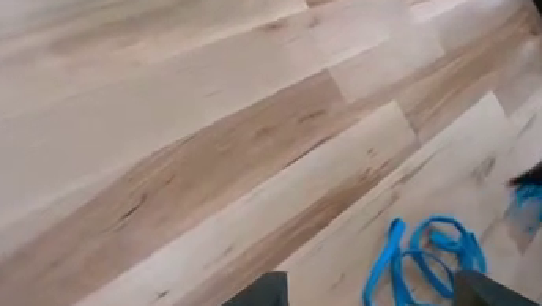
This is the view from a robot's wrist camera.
Q: Quick one: depth of pixel [189, 49]?
A: 31.6 centimetres
Q: What is the distance between the camera and pixel [262, 305]?
A: 8.4 centimetres
Q: please estimate depth for pixel [536, 254]
A: 43.5 centimetres
Q: What's the difference between how far pixel [377, 185] is and how far pixel [68, 101] is from the camera?
A: 9.3 centimetres
Q: Camera distance of pixel [137, 172]?
A: 27.0 centimetres
Q: Camera distance of pixel [301, 153]?
A: 33.3 centimetres
Q: Roughly how far is pixel [137, 172] from pixel [377, 185] in the actual scene?
A: 16.9 centimetres
